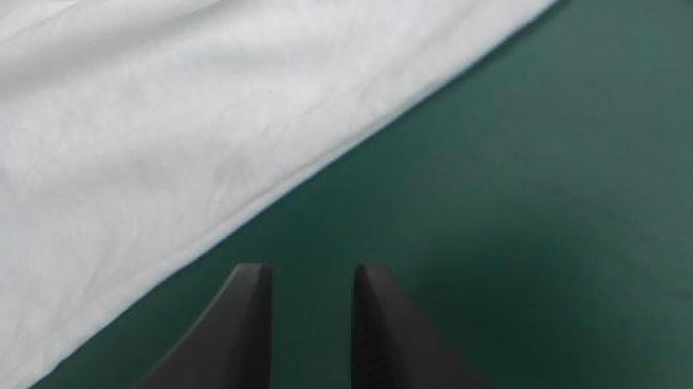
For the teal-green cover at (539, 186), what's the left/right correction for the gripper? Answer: Something like 7.2 centimetres to the right.
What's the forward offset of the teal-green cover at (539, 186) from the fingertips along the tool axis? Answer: Roughly 8.3 centimetres.
